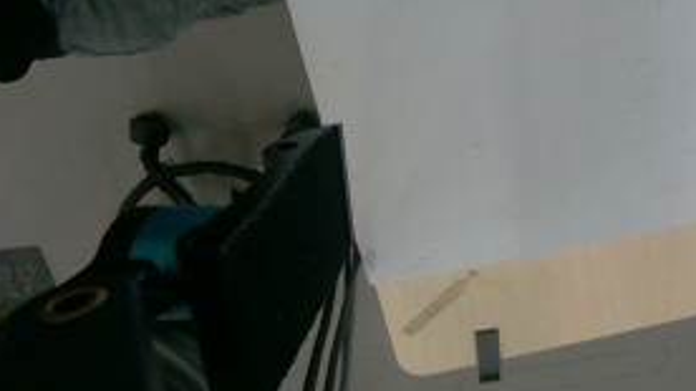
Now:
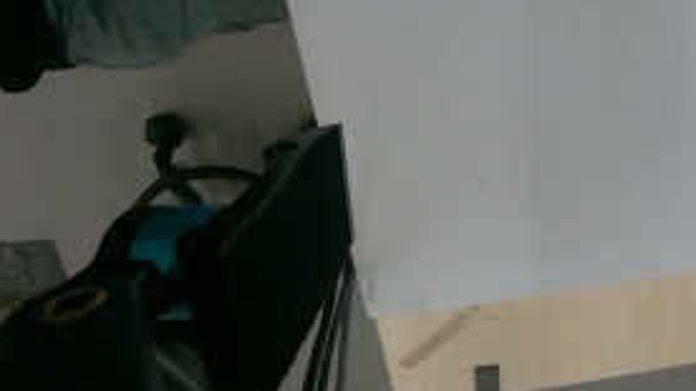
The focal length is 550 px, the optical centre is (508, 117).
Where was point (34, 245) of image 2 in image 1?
[19, 253]
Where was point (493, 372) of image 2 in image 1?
[492, 335]
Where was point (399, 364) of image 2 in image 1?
[401, 331]
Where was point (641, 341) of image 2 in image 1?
[635, 298]
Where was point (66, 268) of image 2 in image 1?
[55, 275]
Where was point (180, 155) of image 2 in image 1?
[167, 152]
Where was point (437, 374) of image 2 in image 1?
[439, 340]
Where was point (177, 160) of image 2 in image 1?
[164, 157]
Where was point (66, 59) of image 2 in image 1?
[58, 45]
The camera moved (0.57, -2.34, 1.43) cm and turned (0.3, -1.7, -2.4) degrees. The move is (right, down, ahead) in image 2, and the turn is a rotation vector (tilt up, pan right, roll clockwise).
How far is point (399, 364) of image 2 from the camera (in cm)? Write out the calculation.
In image 1: (401, 331)
Lens distortion: small
Without the rotation = (401, 331) rotated by (-0.3, 1.7, 2.4) degrees = (409, 329)
Disparity in y = 329 - 364 = -35 px
Pixels from centre = 329 - 117 = 212 px
Depth = (focal length * move down - pixels from centre * move ahead) / disparity = (550 * (-2.34) - 212 * 1.43) / (-35) = (-1287 - 303.16) / (-35) = -1590.16 / (-35) = 45.4 cm
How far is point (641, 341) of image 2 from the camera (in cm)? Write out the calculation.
In image 1: (635, 298)
Lens distortion: small
Without the rotation = (635, 298) rotated by (-0.3, 1.7, 2.4) degrees = (645, 308)
Disparity in y = 308 - 341 = -33 px
Pixels from centre = 308 - 117 = 191 px
Depth = (focal length * move down - pixels from centre * move ahead) / disparity = (550 * (-2.34) - 191 * 1.43) / (-33) = (-1287 - 273.13) / (-33) = -1560.13 / (-33) = 47.3 cm
